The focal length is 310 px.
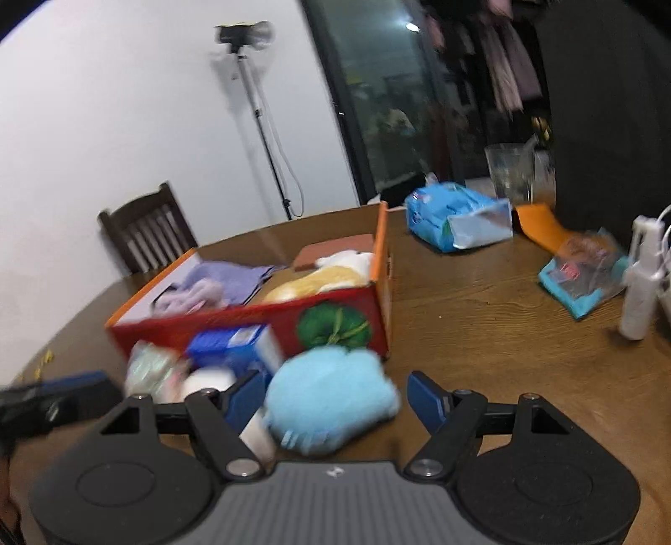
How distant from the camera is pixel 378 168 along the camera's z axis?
71.02 inches

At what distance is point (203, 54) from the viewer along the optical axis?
4.097ft

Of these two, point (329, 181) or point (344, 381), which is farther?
point (329, 181)

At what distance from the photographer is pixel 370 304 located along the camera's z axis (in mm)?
216

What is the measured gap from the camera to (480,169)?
2.891m

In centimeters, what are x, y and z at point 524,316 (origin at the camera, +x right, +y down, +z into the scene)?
(16.1, 1.1, 23.4)

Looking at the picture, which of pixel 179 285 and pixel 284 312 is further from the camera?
pixel 179 285

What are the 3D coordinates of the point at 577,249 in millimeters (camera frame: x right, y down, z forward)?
(233, -53, 231)

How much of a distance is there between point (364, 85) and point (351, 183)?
0.630m

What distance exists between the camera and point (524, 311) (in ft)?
0.782

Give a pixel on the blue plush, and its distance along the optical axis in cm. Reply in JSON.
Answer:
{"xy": [331, 403], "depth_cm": 17.9}

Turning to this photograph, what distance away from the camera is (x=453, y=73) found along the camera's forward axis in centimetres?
228.9

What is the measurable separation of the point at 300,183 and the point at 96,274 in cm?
129.3

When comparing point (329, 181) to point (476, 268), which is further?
point (329, 181)

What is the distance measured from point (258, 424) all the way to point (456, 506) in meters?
0.167

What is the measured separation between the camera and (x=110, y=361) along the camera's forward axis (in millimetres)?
370

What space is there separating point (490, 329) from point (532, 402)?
0.546 ft

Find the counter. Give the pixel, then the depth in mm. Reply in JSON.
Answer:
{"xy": [482, 327], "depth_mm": 239}

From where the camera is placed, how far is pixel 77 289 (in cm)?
69.7
